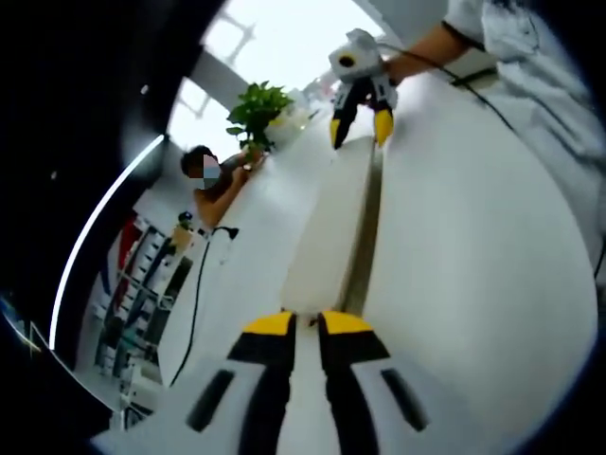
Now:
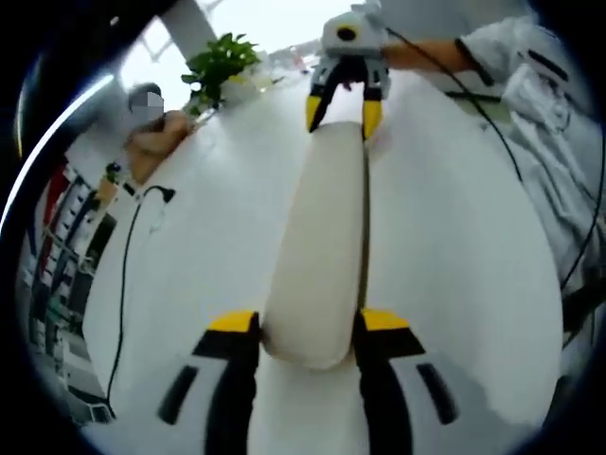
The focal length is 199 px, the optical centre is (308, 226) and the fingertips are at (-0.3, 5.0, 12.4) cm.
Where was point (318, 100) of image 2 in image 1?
[338, 123]
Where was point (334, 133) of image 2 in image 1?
[354, 147]
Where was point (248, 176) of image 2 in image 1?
[297, 205]
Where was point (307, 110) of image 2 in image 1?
[331, 134]
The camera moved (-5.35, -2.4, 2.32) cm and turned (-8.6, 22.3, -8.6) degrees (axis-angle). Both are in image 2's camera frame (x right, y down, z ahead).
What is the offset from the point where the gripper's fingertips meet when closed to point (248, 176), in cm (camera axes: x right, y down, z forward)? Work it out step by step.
In image 1: (297, 205)
Lens distortion: too large to triangulate
Estimated depth ≈ 27.7 cm
Right of the camera ≈ -8.8 cm
Down from the camera ≈ -7.3 cm
From the fingertips = (right, down, depth) − fingertips = (-8.8, -7.3, 27.7) − (-0.3, 5.0, 12.4) = (-8.5, -12.3, 15.3) cm
Between the fingers? no
